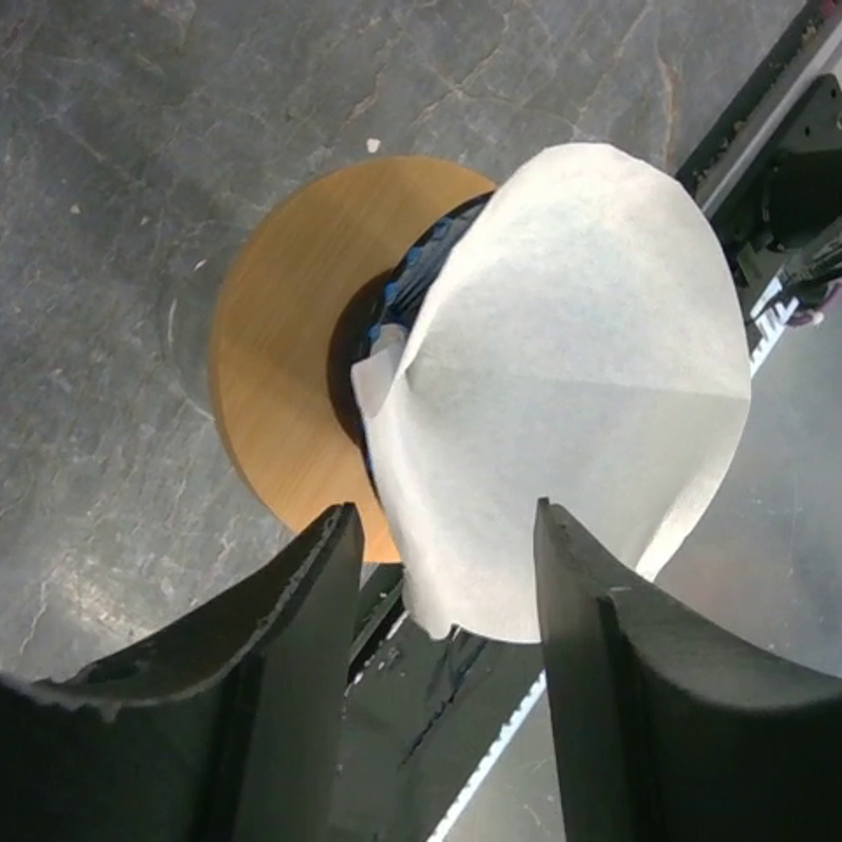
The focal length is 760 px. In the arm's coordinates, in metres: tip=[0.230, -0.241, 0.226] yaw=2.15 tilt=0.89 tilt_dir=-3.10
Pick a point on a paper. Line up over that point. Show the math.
Paper: pixel (558, 390)
Going straight down, the gripper lands at: (304, 456)
Offset right in the picture ≈ 0.062 m
Offset up in the picture ≈ 0.018 m
Picture right, in the arm's axes = (cos(yaw), sin(yaw)) = (cos(2.15), sin(2.15)) = (-0.547, 0.837)
Picture up, in the arm's axes = (-sin(yaw), cos(yaw)) = (-0.837, -0.547)
Move = offset right × picture right + offset up × picture up = 0.062 × (-0.547, 0.837) + 0.018 × (-0.837, -0.547) = (-0.049, 0.042) m
Target = tip + move = (0.230, -0.241) + (-0.049, 0.042) = (0.181, -0.199) m
Length of the move = √((-0.049)² + 0.042²) = 0.065 m
Lined up already (within 0.02 m)? 0.065 ≥ 0.02, so no
